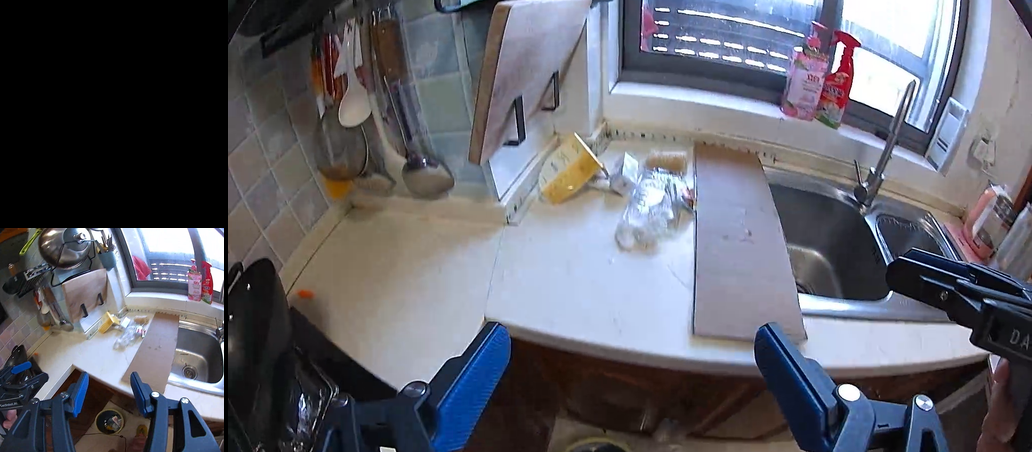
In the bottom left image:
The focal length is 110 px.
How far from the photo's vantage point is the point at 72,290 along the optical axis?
40.3cm

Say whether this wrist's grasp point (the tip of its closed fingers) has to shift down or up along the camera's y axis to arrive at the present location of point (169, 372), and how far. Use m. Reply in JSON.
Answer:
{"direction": "down", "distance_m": 0.071}

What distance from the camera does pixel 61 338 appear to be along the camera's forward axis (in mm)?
759

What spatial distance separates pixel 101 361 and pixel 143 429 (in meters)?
0.814

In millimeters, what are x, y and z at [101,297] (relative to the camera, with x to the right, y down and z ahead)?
(-62, -260, 608)

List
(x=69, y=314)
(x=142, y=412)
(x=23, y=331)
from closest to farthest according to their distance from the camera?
1. (x=142, y=412)
2. (x=69, y=314)
3. (x=23, y=331)

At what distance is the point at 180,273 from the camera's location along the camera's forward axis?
51.2cm

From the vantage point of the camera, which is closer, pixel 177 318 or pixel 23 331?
pixel 177 318

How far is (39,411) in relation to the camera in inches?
2.13

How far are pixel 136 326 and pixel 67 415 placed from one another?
20.17 inches

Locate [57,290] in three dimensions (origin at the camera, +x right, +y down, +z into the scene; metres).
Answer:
(-0.295, -0.276, 0.477)

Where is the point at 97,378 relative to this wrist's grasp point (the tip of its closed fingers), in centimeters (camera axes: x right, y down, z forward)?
(-5.8, 11.5, 28.7)

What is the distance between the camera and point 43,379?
0.461 ft

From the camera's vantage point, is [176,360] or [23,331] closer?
[176,360]

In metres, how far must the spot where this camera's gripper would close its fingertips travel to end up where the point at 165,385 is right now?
0.272

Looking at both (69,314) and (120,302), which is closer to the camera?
(69,314)

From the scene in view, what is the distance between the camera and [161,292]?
25.66 inches

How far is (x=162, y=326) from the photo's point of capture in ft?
1.733

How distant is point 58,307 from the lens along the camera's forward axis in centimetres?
57.5

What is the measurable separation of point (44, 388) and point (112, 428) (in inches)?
29.85

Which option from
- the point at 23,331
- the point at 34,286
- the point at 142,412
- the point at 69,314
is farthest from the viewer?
the point at 23,331

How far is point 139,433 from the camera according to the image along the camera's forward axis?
2.112 feet

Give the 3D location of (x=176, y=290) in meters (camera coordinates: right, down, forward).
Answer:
(0.452, -0.351, 0.576)

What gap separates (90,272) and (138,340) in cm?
42.1

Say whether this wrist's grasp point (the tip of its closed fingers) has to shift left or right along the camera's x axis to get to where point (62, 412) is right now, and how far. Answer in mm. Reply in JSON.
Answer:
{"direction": "left", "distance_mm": 32}

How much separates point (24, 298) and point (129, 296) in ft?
2.843

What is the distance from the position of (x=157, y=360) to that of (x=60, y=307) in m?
0.593
